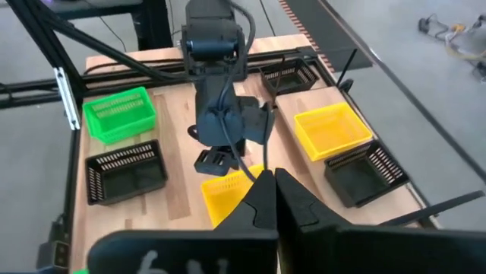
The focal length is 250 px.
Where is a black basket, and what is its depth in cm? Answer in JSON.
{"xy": [125, 171], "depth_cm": 57.0}
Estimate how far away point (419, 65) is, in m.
2.397
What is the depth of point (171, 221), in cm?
51.6
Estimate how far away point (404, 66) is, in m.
2.368
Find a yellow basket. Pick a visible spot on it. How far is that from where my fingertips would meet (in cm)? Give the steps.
Where the fingertips would meet: at (271, 180), depth ≈ 10.9 cm
Yellow basket: at (331, 130), depth ≈ 63.2 cm
Forward = object depth − fingertip depth = 63.2 − 10.9 = 52.3 cm
Right of the fingertips ≈ 20.7 cm
Down from the fingertips ≈ -4.0 cm
Distance = √(forward² + right² + down²) = √(52.3² + 20.7² + (-4.0)²) = 56.4 cm
